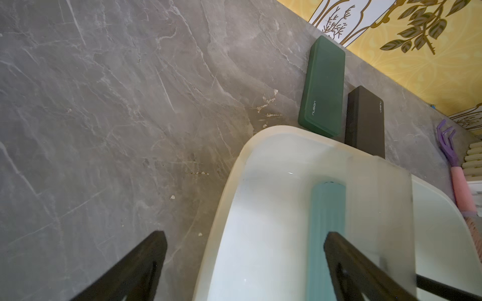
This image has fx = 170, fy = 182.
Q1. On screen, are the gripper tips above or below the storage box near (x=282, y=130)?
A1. below

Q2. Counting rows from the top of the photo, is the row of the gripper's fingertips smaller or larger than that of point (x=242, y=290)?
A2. smaller

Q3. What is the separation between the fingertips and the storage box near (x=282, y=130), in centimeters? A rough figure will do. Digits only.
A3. 10

